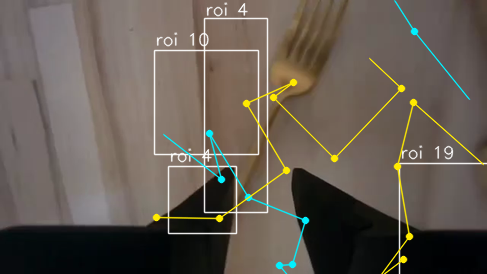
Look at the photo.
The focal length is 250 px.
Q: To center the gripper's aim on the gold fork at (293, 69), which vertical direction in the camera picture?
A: up
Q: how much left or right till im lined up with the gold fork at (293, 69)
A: right by 17 mm
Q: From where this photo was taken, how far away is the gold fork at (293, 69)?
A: about 142 mm
